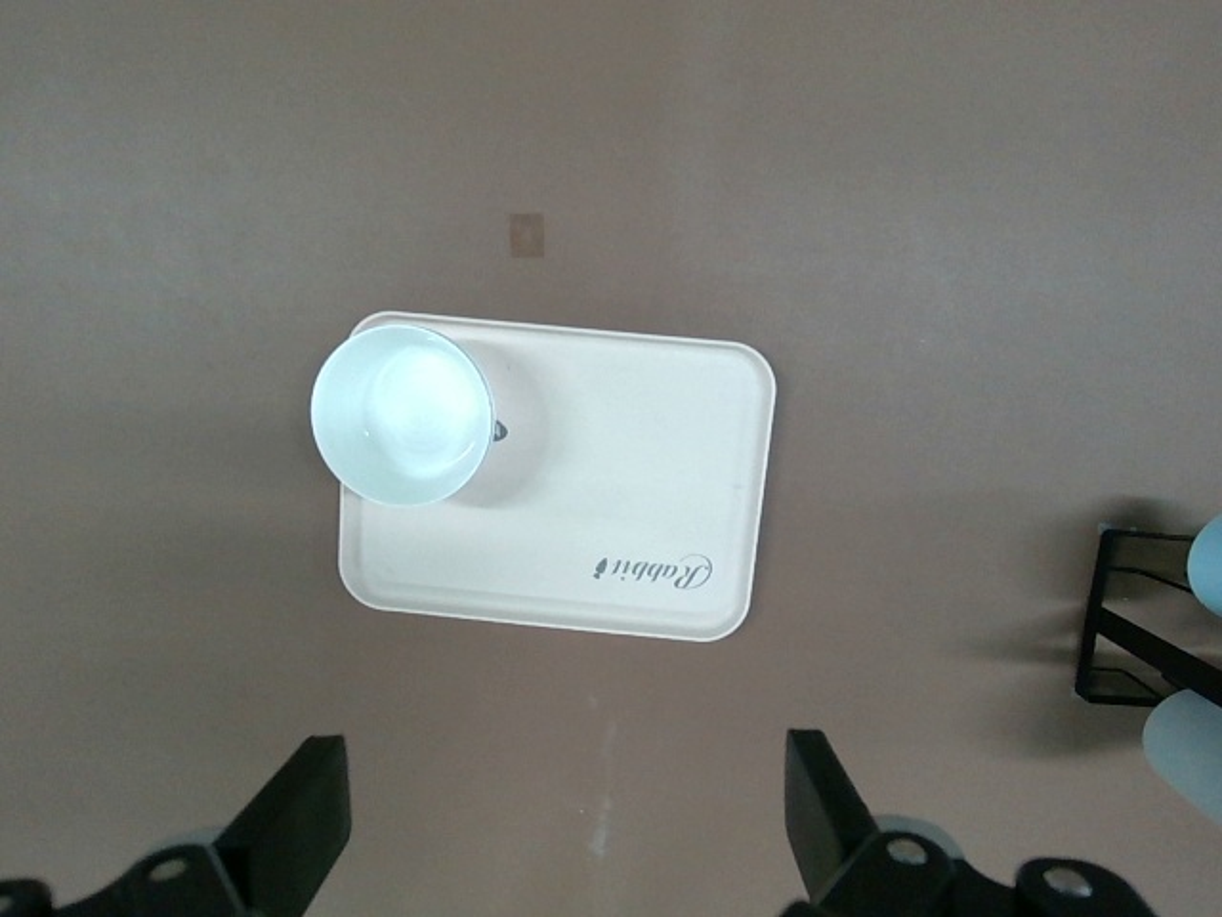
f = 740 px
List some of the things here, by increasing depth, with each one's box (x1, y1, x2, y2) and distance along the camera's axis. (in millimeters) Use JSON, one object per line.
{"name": "light blue cup", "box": [311, 325, 496, 506], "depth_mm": 523}
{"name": "black metal rack", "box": [1075, 529, 1222, 707], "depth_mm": 535}
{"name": "white rectangular tray", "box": [340, 313, 775, 640], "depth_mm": 542}

